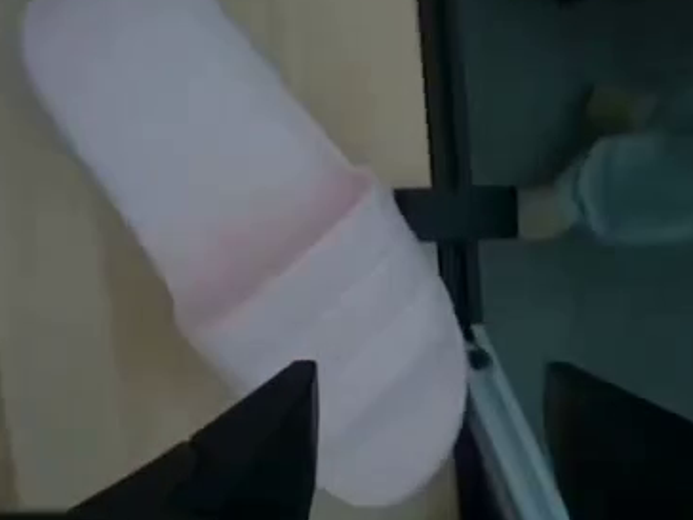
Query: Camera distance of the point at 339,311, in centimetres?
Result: Roughly 23.9 cm
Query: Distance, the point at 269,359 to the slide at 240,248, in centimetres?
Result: Roughly 5.0 cm
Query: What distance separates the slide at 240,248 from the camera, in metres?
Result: Roughly 0.255 m
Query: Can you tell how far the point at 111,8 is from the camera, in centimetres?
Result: Roughly 26.1 cm
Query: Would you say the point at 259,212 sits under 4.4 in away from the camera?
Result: No
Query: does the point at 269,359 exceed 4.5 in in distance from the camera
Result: Yes
